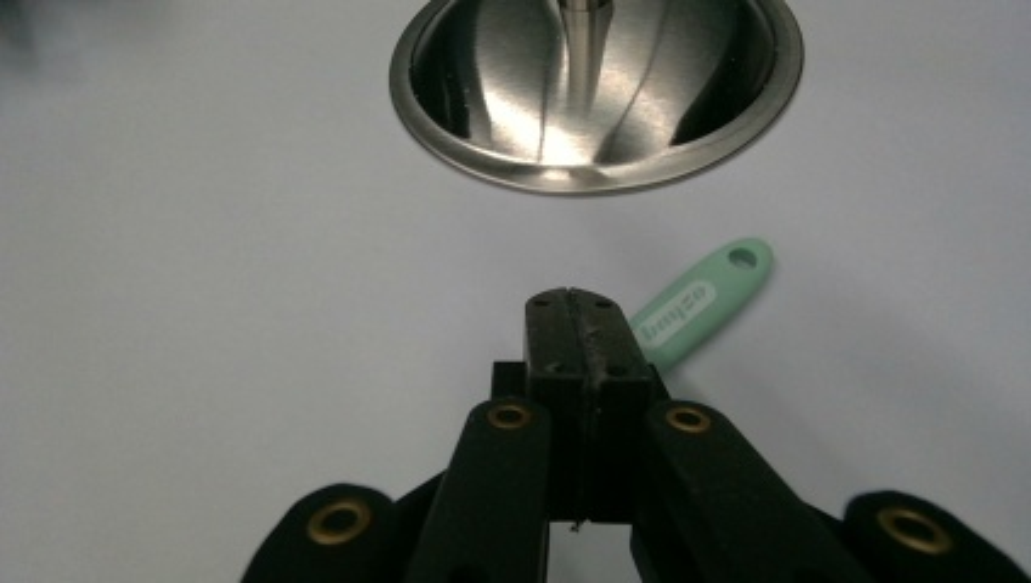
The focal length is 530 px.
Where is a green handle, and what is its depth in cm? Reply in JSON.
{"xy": [699, 302], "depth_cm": 13.0}
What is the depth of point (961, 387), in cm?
11.6
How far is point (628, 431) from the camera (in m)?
0.072
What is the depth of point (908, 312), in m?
0.126
